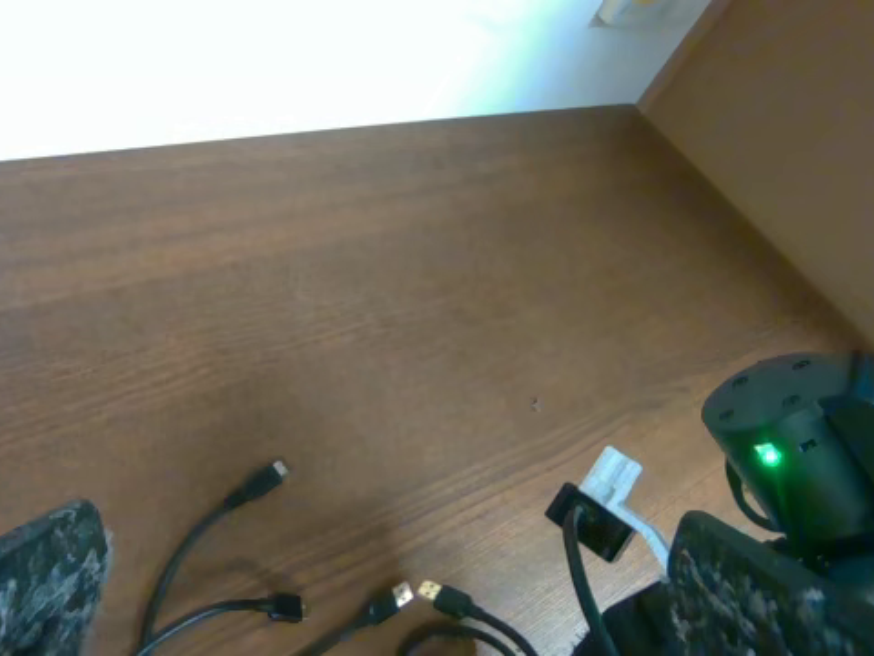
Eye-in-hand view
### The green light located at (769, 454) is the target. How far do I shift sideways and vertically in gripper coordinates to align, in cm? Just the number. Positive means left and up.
[-15.0, -7.7]

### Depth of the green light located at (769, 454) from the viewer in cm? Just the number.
23.6

